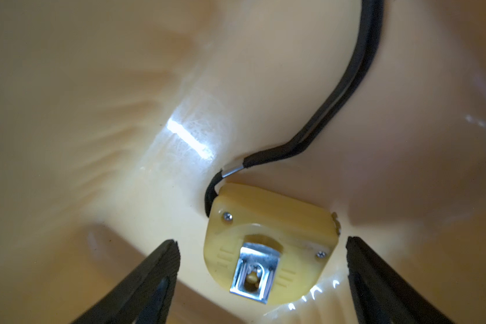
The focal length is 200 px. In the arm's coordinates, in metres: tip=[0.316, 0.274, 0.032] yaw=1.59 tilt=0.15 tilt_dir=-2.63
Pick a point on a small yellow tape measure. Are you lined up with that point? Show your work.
Small yellow tape measure: at (272, 217)
Going straight down, the gripper lands at: (261, 255)
Error right in the picture ≈ 0.004 m
Error up in the picture ≈ 0.021 m
Picture right, in the arm's axes = (cos(yaw), sin(yaw)) = (cos(1.59), sin(1.59)) = (-0.019, 1.000)
Picture up, in the arm's axes = (-sin(yaw), cos(yaw)) = (-1.000, -0.019)
Move = error right · picture right + error up · picture up = 0.004 · (-0.019, 1.000) + 0.021 · (-1.000, -0.019) = (-0.021, 0.004) m
Target = tip + move = (0.316, 0.274) + (-0.021, 0.004) = (0.295, 0.278) m
Distance to move = √((-0.021)² + 0.004²) = 0.021 m
Lined up (within 0.02 m)? 0.021 ≥ 0.02, so no
